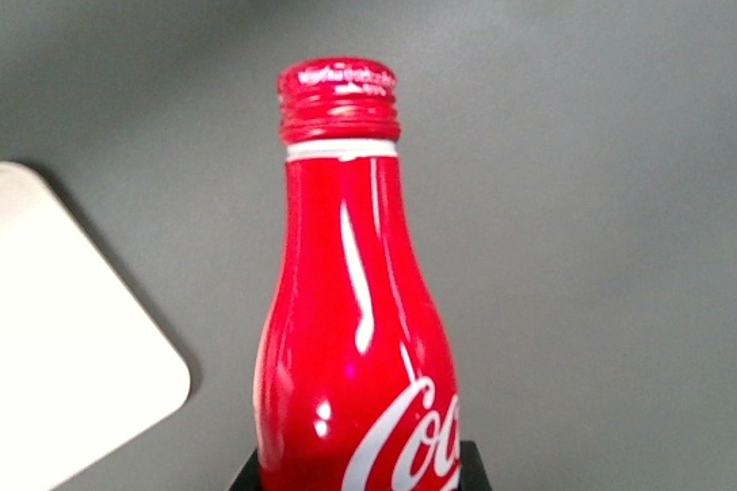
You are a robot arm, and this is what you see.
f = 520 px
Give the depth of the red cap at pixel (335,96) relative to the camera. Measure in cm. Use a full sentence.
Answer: The red cap at pixel (335,96) is at a depth of 10.7 cm.
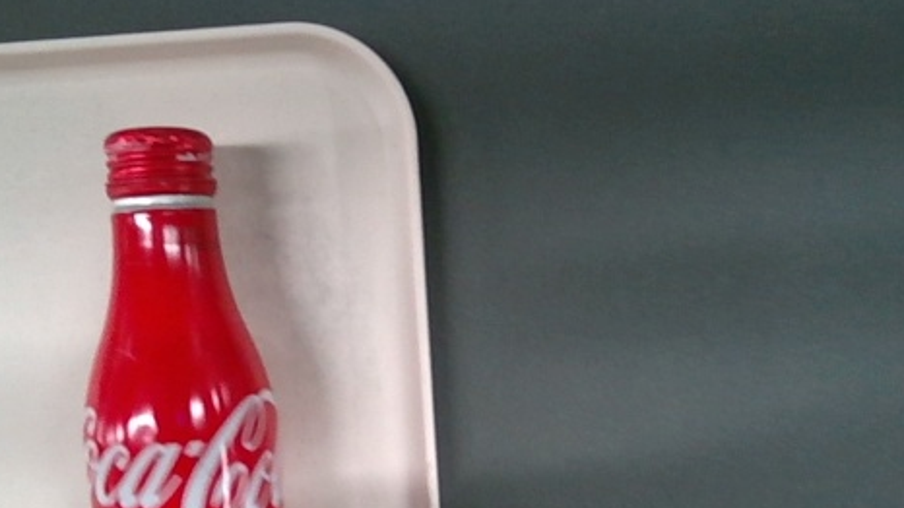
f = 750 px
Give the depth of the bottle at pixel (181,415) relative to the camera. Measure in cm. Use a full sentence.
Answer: The bottle at pixel (181,415) is at a depth of 18.6 cm.
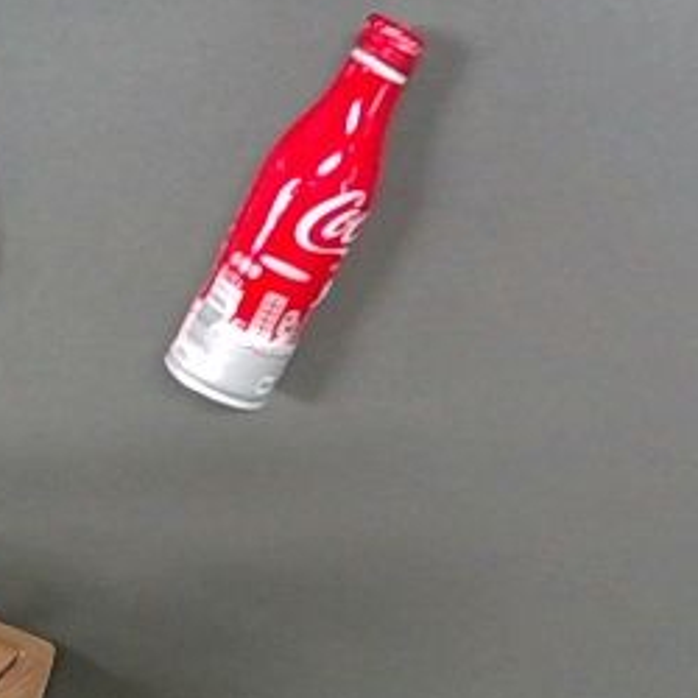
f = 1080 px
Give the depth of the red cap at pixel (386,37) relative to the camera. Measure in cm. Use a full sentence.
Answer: The red cap at pixel (386,37) is at a depth of 47.1 cm.
